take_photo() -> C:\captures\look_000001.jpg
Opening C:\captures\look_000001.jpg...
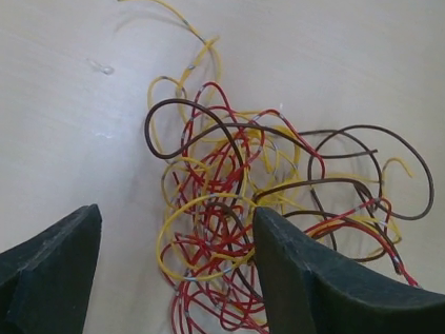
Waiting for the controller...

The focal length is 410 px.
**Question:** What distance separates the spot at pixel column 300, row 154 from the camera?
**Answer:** 24.7 cm.

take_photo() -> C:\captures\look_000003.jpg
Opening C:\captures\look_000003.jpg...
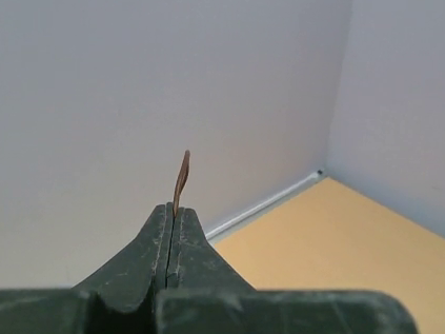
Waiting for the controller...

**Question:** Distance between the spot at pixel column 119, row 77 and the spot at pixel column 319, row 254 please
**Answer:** 50.7 cm.

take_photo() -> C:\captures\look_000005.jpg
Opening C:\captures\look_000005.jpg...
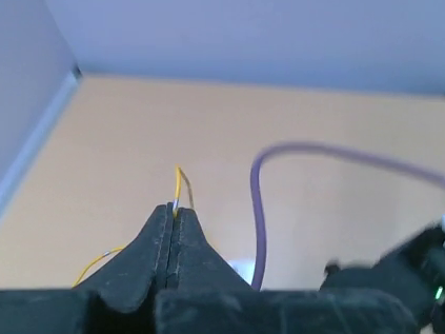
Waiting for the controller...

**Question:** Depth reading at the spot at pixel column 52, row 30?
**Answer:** 75.8 cm.

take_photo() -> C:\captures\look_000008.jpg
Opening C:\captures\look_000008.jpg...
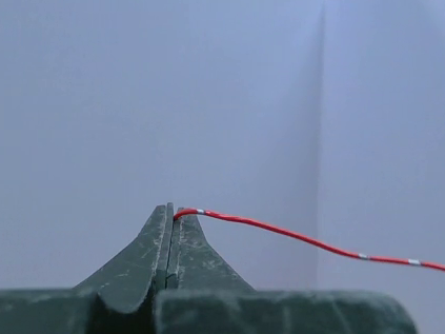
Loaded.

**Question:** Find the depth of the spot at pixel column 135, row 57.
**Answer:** 60.9 cm.

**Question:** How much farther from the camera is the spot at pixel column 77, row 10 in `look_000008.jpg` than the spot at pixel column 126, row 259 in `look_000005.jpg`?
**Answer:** 45.4 cm.

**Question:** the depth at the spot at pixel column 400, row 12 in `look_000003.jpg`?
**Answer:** 78.0 cm.

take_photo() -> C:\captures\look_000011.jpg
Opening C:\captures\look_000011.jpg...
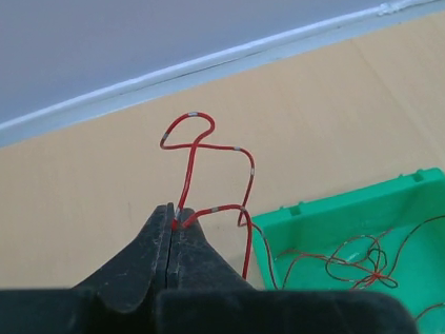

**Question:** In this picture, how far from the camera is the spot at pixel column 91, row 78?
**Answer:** 45.2 cm.

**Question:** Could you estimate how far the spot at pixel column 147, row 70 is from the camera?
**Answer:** 46.8 cm.

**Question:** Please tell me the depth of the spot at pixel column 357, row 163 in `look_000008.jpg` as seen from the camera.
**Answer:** 87.0 cm.

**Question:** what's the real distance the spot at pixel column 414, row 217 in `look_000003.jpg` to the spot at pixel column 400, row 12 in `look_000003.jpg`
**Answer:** 42.5 cm.

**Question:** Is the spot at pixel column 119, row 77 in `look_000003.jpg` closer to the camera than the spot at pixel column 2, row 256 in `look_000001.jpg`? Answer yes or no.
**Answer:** No.

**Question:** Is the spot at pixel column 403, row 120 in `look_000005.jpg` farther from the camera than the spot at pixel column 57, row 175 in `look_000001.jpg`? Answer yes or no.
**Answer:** Yes.

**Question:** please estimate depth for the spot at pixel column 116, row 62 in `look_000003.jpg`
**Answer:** 54.1 cm.

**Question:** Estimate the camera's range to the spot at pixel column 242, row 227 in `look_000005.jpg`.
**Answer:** 62.7 cm.

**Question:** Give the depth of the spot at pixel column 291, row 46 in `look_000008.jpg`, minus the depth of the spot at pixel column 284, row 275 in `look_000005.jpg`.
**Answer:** 22.9 cm.

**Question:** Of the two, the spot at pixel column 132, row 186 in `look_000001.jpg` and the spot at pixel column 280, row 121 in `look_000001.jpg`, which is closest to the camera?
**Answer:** The spot at pixel column 132, row 186 in `look_000001.jpg`.

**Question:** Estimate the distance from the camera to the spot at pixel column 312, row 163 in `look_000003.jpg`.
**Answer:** 101.9 cm.

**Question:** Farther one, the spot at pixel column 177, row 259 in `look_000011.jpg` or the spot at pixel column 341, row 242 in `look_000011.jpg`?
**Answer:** The spot at pixel column 341, row 242 in `look_000011.jpg`.

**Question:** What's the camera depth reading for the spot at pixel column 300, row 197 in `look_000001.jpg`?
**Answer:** 24.2 cm.

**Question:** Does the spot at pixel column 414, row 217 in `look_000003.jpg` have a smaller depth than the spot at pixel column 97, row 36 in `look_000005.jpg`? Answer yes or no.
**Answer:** No.

